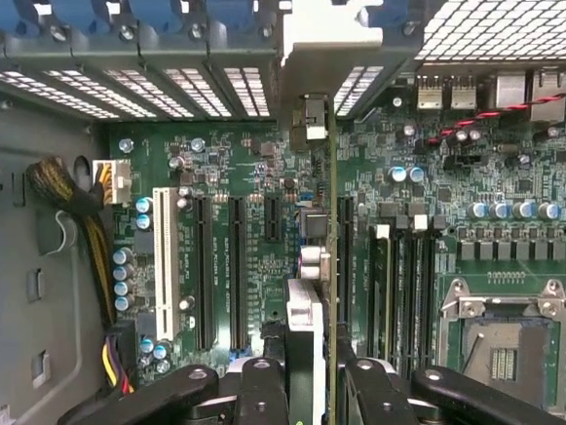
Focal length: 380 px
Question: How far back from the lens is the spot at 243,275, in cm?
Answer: 22.4 centimetres.

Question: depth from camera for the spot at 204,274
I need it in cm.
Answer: 22.4 centimetres.

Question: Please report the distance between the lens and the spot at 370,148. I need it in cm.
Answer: 22.1 centimetres.

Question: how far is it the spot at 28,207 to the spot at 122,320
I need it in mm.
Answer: 92 millimetres.

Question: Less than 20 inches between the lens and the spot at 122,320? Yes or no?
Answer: Yes.

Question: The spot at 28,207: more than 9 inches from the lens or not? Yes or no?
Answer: No.

